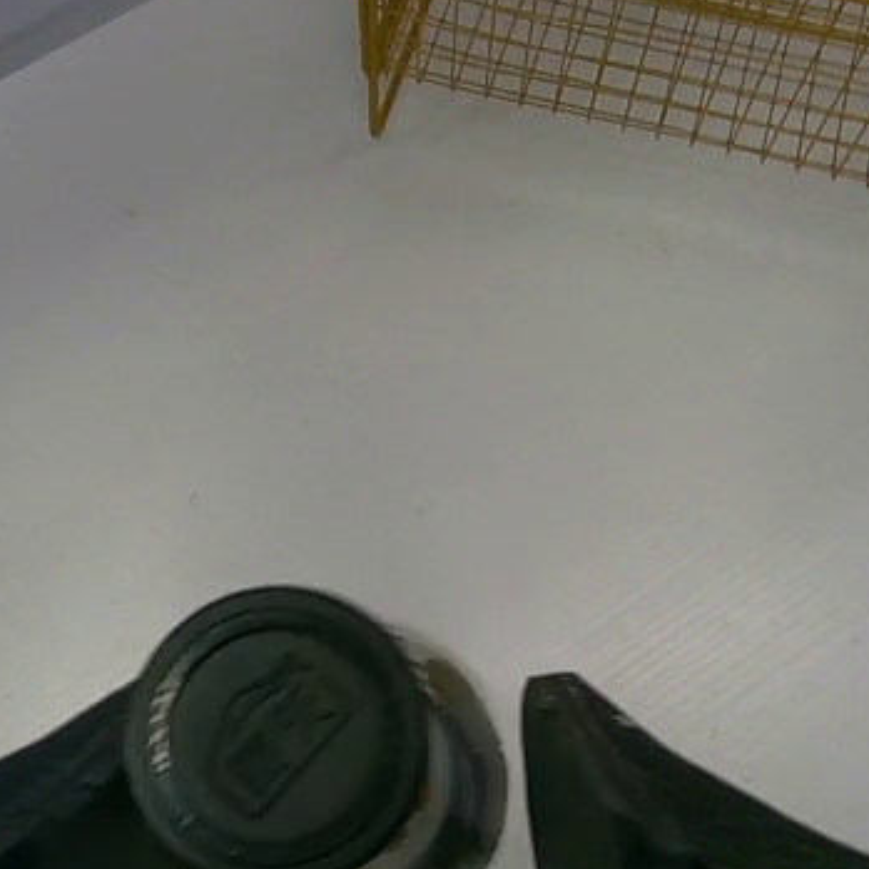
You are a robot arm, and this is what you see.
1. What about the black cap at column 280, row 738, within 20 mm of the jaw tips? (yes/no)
No
